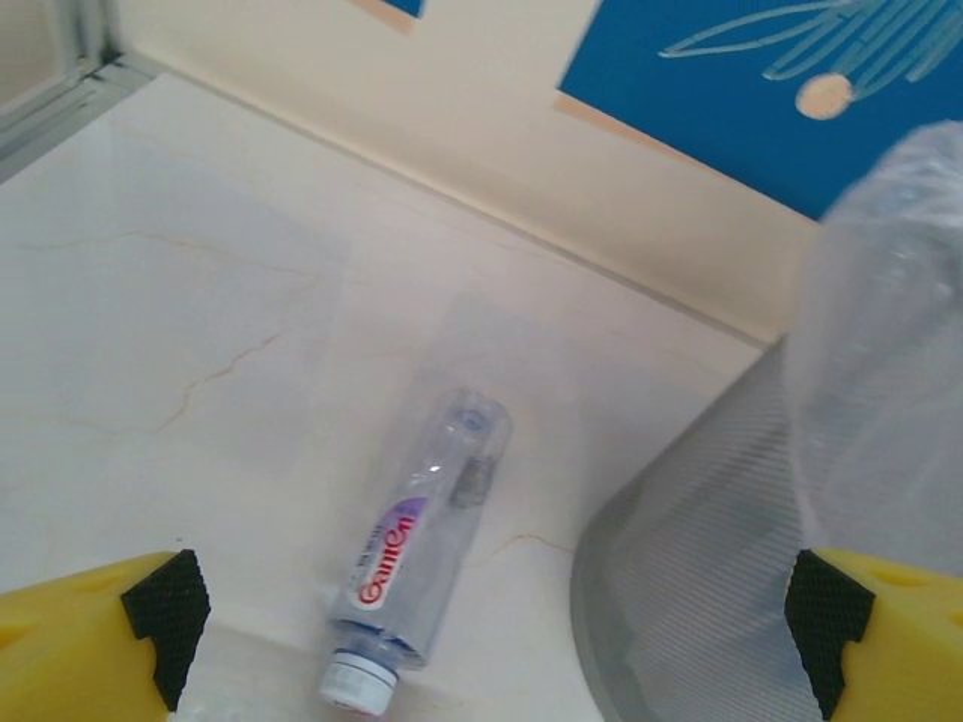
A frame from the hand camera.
Input: Is the bottle at (388, 608) outside the sphere of radius 9 cm centered on the gripper fingertips? Answer yes or no.
Output: yes
Input: is the gripper right of the white cap at (355, 683)? Answer yes or no.
Output: yes
